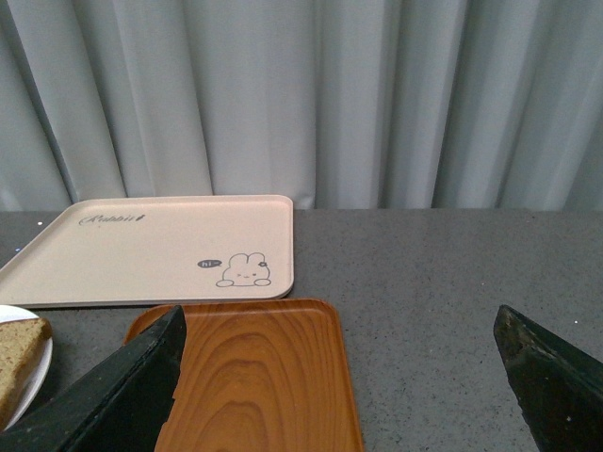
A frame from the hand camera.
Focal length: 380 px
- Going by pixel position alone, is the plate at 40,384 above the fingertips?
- No.
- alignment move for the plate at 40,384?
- 0.237 m to the left and 0.210 m down.
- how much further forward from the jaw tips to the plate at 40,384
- About 0.137 m.
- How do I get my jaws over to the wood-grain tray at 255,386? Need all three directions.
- 0.051 m to the left, 0.227 m down and 0.150 m forward.
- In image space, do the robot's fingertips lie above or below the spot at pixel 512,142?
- Below.
